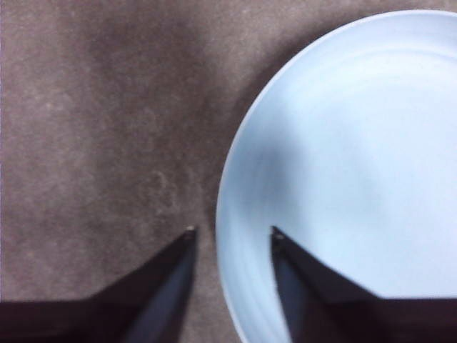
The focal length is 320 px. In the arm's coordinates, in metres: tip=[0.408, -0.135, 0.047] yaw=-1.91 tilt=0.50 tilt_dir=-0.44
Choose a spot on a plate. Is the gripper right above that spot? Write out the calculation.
Plate: at (341, 160)
Going straight down, the gripper lands at: (231, 234)
Error right in the image ≈ 0.059 m
Error up in the image ≈ 0.038 m
Image right, in the arm's axes = (cos(yaw), sin(yaw)) = (cos(-1.91), sin(-1.91)) = (-0.333, -0.943)
Image up, in the arm's axes = (-sin(yaw), cos(yaw)) = (0.943, -0.333)
Move = error right · image right + error up · image up = 0.059 · (-0.333, -0.943) + 0.038 · (0.943, -0.333) = (0.016, -0.068) m
Goal = tip + move = (0.408, -0.135) + (0.016, -0.068) = (0.424, -0.203) m
Distance to move = √(0.016² + (-0.068)²) = 0.070 m
Lined up (within 0.02 m)? 0.070 ≥ 0.02, so no
